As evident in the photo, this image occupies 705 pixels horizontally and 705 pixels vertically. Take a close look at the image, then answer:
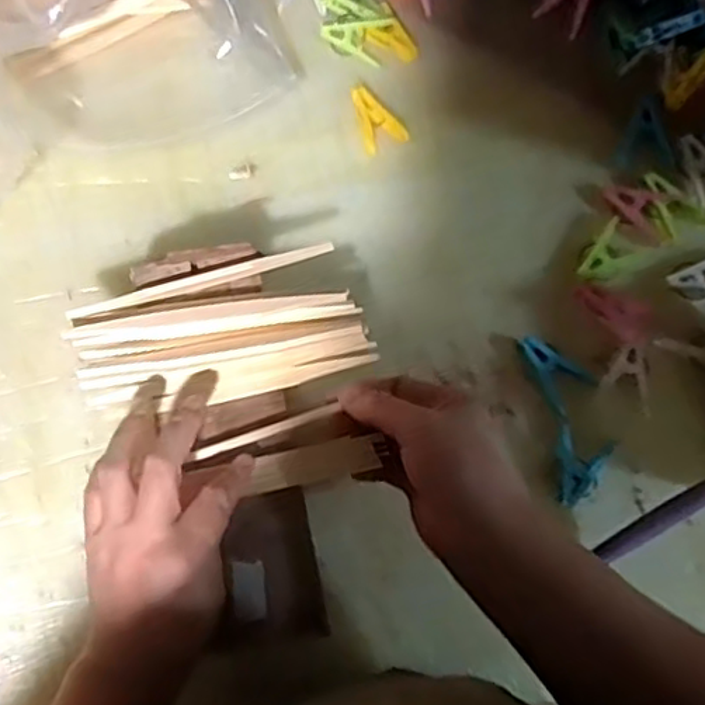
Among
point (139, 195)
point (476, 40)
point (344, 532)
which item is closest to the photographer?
point (344, 532)

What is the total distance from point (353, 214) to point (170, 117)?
0.159 metres

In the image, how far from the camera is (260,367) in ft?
1.645

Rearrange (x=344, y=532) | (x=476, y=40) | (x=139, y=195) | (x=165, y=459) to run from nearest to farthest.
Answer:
1. (x=165, y=459)
2. (x=344, y=532)
3. (x=139, y=195)
4. (x=476, y=40)

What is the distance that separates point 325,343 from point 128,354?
0.123 metres

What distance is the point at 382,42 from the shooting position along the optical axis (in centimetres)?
63.9

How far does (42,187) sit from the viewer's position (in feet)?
1.886

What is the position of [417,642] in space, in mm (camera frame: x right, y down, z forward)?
(39, 187, 526)

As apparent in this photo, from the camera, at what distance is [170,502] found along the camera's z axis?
0.408m

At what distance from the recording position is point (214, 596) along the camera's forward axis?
1.354 feet

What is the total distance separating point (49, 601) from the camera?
494mm

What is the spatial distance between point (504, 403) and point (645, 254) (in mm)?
151

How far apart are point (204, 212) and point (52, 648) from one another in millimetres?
322

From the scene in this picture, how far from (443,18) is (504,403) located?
30.7cm

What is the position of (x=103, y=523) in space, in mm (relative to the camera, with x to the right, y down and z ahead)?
(-133, 91, 409)

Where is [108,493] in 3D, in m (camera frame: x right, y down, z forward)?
(-0.129, 0.075, 0.406)

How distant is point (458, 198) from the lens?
620mm

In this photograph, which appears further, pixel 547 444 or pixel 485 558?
pixel 547 444

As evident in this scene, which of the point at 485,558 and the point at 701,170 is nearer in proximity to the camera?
the point at 485,558

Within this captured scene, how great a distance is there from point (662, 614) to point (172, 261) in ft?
1.101

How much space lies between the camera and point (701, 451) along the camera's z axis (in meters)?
0.587

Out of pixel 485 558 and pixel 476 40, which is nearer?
pixel 485 558

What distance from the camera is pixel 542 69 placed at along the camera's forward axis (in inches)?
25.71
